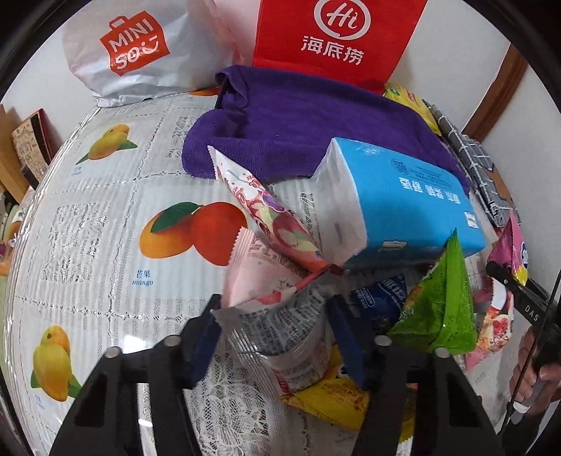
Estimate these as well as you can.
What's the front-to-back distance from the pink-and-silver snack packet at (277, 313) to the pink fruit packet at (270, 214), relative to the camera? [mm]
Answer:
Roughly 41 millimeters.
Which is at a greater distance from the camera, the blue tissue pack at (406, 207) or the green packet at (441, 308)?
Answer:
The blue tissue pack is more distant.
The yellow packet at (329, 397) is how far from the camera? [mm]
Answer:
Somewhere near 81 millimeters.
Which sits in front relative to the camera, the fruit-print tablecloth at (105, 228) or the purple towel at (315, 122)?
Answer:
The fruit-print tablecloth is closer to the camera.
